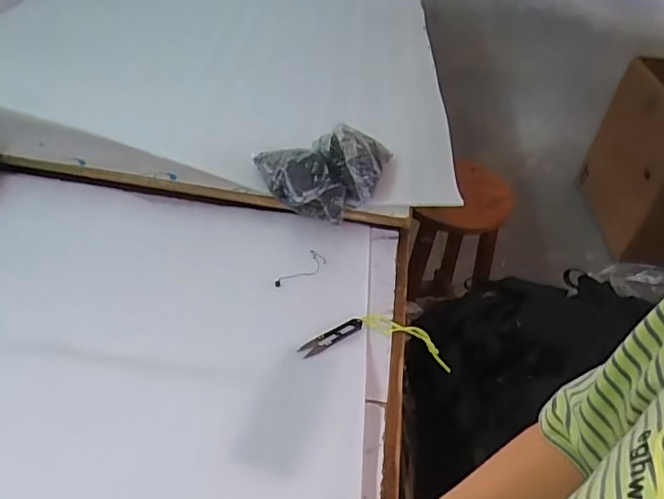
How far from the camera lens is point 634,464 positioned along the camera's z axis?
0.699 ft

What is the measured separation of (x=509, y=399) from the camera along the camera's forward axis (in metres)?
0.818

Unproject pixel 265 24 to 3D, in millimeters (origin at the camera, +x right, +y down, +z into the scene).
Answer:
(-83, -282, 669)

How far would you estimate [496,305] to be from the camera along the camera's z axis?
3.348 feet

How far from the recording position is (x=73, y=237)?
2.691 feet

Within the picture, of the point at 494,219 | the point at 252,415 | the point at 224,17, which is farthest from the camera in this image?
the point at 494,219

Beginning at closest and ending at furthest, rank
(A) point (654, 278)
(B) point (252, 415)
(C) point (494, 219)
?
(B) point (252, 415)
(A) point (654, 278)
(C) point (494, 219)

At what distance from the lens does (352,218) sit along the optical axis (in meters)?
0.880

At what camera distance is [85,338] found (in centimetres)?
69.5

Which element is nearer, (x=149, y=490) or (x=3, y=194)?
(x=149, y=490)

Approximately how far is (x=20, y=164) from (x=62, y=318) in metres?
0.315

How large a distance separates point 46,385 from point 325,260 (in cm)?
40.9

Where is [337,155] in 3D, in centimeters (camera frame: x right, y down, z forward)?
(0.8, -14.7, 84.2)

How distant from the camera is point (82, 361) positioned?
65.6 centimetres

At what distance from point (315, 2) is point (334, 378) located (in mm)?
426

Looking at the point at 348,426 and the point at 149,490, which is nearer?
the point at 149,490

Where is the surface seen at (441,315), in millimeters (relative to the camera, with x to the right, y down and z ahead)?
(207, 124, 1007)

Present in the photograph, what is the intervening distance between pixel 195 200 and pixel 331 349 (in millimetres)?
369

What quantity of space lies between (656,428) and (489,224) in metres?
1.043

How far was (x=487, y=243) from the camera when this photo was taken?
133.0 centimetres

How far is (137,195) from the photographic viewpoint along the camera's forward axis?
0.882 meters

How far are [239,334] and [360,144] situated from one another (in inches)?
14.09

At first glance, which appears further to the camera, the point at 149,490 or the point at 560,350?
the point at 560,350
